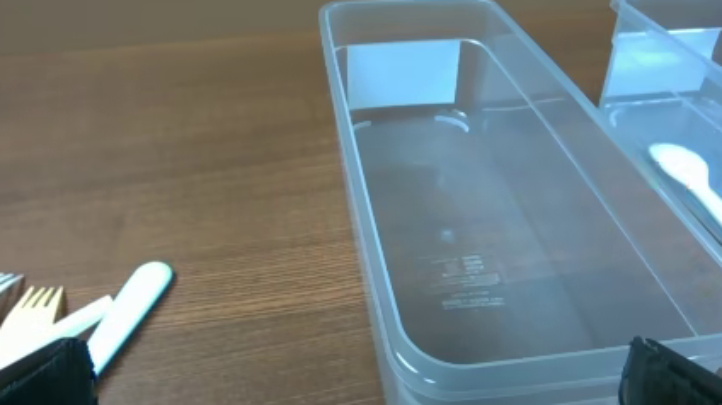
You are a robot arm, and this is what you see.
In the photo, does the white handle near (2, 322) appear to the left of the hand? Yes.
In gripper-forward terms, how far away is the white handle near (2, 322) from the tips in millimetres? 159
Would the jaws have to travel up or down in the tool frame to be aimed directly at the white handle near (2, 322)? down
